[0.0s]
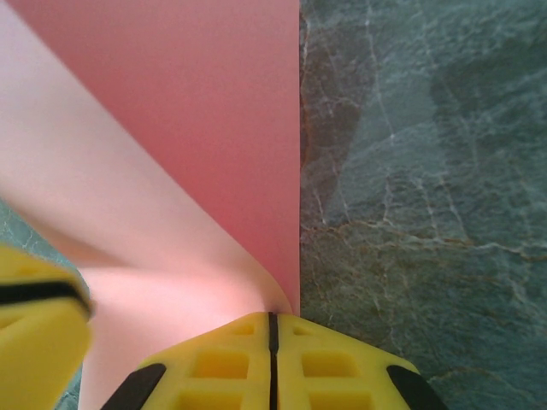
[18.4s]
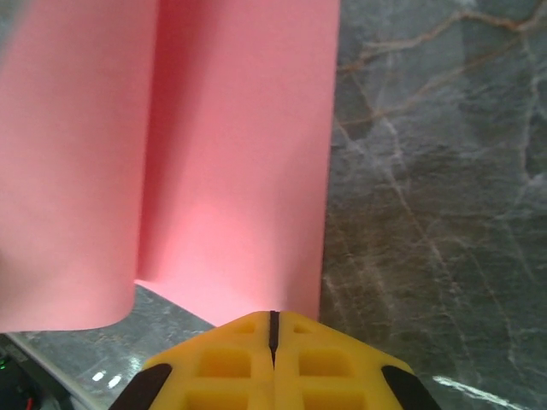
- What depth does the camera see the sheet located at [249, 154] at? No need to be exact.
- Looks like 8 cm.
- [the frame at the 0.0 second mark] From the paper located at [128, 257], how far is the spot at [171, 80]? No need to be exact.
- That's roughly 7 cm.
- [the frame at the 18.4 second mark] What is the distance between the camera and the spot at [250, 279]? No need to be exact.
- 10 cm.
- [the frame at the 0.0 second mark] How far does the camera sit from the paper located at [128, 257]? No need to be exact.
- I'd say 12 cm.
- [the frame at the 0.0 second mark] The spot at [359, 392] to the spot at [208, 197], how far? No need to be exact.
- Close to 6 cm.
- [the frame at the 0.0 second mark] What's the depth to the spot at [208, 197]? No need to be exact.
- Its depth is about 9 cm.
